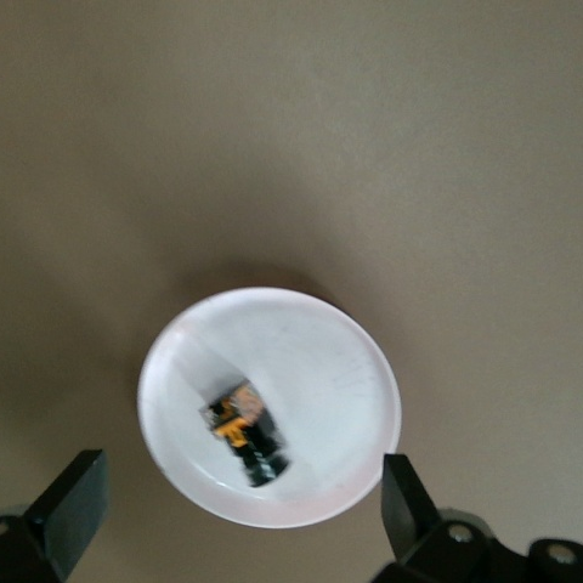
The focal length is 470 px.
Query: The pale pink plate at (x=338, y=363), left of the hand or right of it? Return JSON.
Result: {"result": "right"}
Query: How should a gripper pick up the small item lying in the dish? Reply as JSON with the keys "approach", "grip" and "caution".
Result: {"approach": "from above", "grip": "gently pinch its two long sides", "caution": "avoid hitting the rim of the dish"}
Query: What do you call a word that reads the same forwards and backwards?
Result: A word that reads the same both ways is called a palindrome.
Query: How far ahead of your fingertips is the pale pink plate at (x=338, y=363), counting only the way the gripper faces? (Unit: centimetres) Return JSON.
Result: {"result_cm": 17.2}
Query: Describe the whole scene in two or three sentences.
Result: A round, whitish dish sits on a plain tan surface, with a small black and orange item inside it. Two dark gripper fingers reach in from the lower corners of the view.
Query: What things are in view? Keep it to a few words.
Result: Round dish, small black-and-orange item, gripper fingers
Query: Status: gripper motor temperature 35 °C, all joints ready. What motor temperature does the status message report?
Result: The reported motor temperature is 35 °C.
